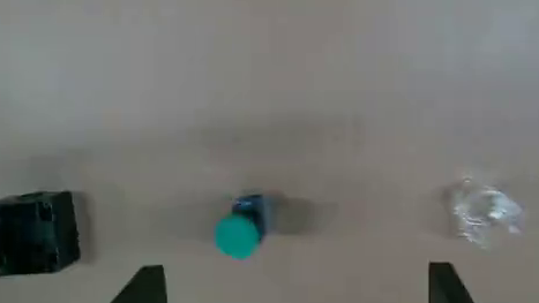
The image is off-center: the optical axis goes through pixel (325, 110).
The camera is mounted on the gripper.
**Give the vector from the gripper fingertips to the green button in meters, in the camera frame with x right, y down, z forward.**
(-0.067, 0.052, 0.222)

